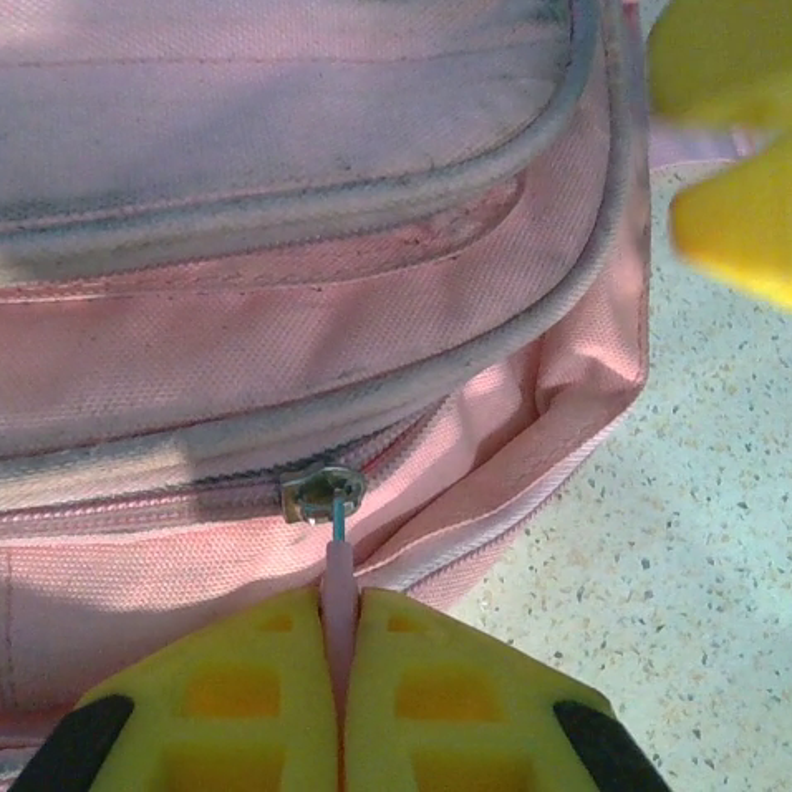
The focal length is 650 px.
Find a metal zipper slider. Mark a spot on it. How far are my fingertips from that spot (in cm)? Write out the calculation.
Where the fingertips would meet: at (340, 630), depth ≈ 9.3 cm
Metal zipper slider: at (310, 492), depth ≈ 10.3 cm
Forward = object depth − fingertip depth = 10.3 − 9.3 = 1.0 cm
Right of the fingertips ≈ -0.5 cm
Down from the fingertips ≈ -1.8 cm
Straight-line distance = √(forward² + right² + down²) = √(1.0² + (-0.5)² + (-1.8)²) = 2.1 cm
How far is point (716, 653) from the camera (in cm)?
22.4
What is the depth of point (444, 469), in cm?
12.9
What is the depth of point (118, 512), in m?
0.100
